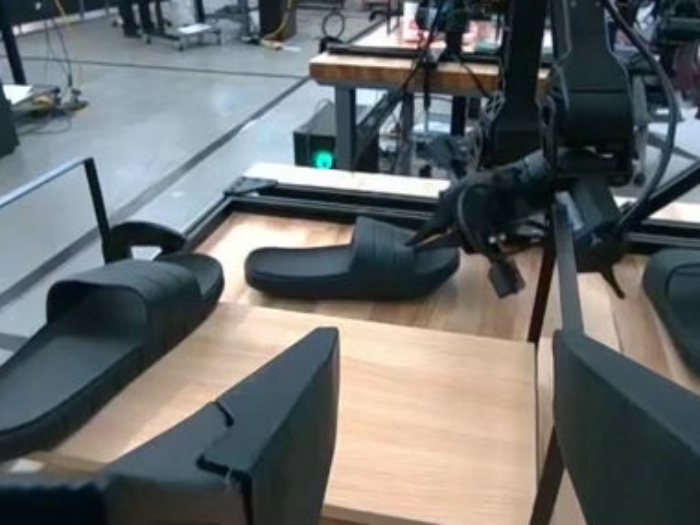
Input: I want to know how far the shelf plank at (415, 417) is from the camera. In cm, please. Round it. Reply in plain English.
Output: The camera is separated from the shelf plank at (415, 417) by 45 centimetres.
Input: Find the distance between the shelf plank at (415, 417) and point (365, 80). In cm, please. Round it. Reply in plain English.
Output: The distance from the shelf plank at (415, 417) to point (365, 80) is 154 centimetres.
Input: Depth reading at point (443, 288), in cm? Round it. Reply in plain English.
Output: Relative to the camera, point (443, 288) sits at a depth of 69 centimetres.
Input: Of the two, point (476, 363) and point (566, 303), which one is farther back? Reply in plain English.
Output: Of point (476, 363) and point (566, 303), the more distant from the viewpoint is point (476, 363).
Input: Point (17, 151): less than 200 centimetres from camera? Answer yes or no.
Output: No.
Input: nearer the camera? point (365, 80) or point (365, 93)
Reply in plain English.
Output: The nearer to the camera, of point (365, 80) and point (365, 93), is point (365, 80).
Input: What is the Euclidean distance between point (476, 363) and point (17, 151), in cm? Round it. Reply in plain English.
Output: Point (476, 363) and point (17, 151) are 382 centimetres apart.
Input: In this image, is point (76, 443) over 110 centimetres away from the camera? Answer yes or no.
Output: No.
